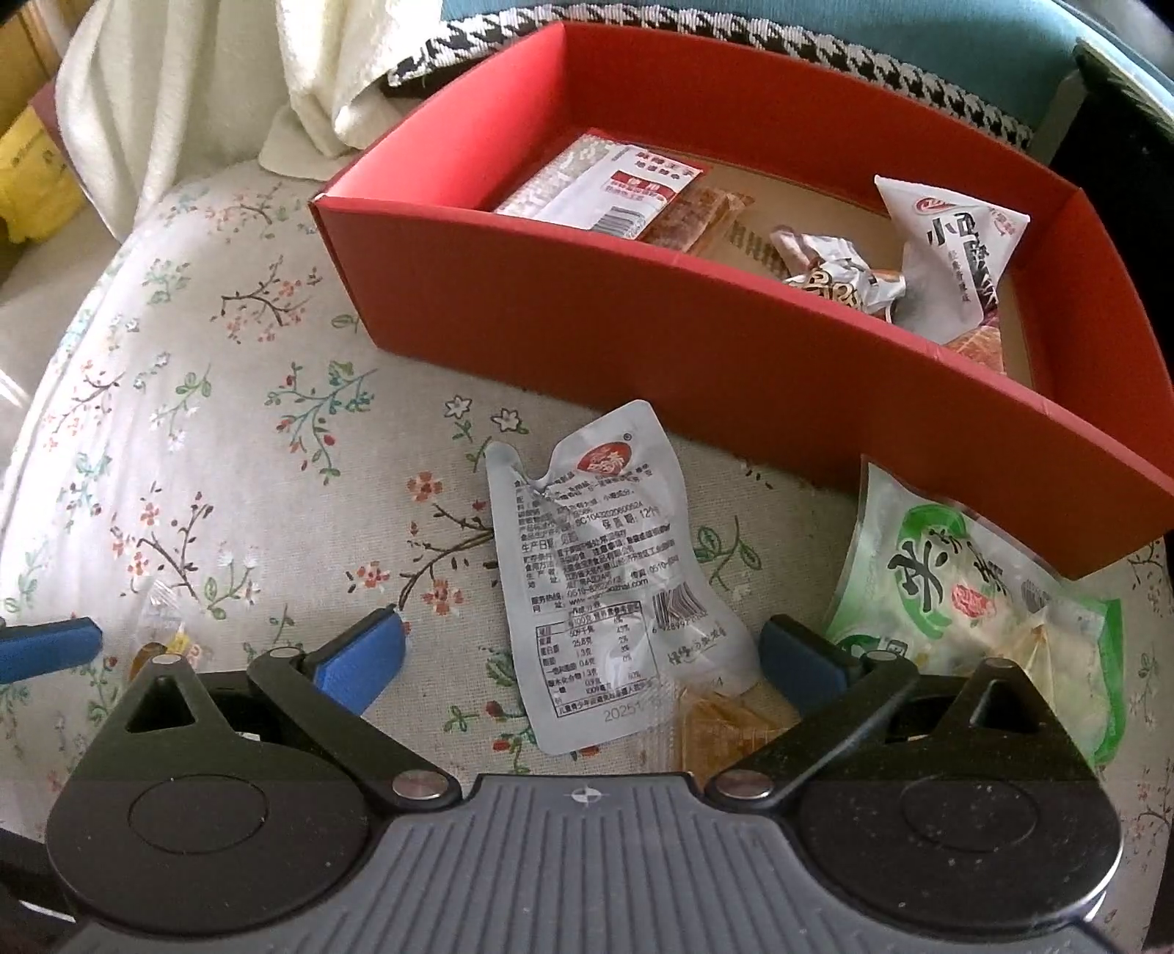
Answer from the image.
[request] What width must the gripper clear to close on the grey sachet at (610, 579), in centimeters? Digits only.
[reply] 5.5
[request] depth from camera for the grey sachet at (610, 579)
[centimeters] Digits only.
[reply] 13.9
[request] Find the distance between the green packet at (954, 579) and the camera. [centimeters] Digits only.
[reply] 11.9
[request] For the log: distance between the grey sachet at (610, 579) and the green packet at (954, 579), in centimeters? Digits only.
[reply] 9.4
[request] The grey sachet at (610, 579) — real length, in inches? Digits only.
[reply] 3.3
